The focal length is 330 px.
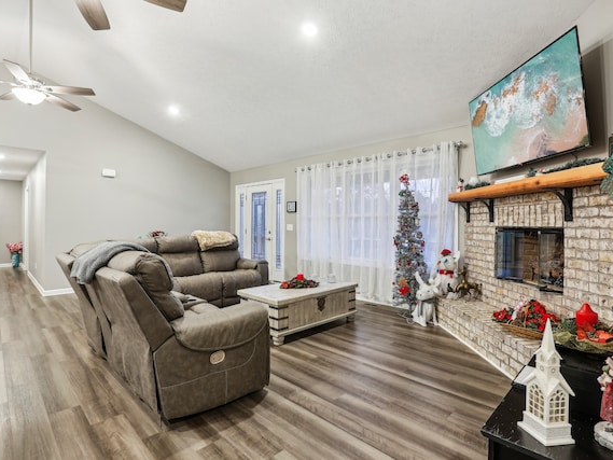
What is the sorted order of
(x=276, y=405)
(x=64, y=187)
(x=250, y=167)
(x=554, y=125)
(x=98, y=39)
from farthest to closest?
(x=250, y=167), (x=64, y=187), (x=98, y=39), (x=554, y=125), (x=276, y=405)

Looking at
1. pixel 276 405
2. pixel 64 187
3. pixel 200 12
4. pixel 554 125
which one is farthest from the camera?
pixel 64 187

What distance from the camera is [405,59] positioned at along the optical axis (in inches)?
129

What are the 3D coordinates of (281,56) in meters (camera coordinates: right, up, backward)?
(-0.28, 1.91, -3.60)

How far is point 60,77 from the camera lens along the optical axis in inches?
200

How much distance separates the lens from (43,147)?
16.6ft

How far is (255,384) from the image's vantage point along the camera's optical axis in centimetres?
209

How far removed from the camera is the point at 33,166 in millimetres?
6194

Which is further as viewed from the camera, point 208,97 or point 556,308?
point 208,97

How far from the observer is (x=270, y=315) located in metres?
3.13

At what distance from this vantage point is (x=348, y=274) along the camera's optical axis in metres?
5.15

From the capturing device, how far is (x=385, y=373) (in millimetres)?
2521

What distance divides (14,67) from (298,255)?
171 inches

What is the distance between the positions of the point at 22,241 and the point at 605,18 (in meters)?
11.7

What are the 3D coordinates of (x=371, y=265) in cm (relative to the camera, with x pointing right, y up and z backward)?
(93, -51, -479)

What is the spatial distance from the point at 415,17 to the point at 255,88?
7.18 ft

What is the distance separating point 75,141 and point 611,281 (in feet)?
22.6

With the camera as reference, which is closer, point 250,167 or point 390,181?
point 390,181

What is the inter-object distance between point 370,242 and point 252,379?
10.3ft

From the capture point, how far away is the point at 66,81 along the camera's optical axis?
514 centimetres

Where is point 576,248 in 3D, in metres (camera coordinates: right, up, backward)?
(1.97, -0.13, -2.47)

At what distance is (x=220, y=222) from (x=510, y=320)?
19.5 ft

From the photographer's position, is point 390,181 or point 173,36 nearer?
point 173,36
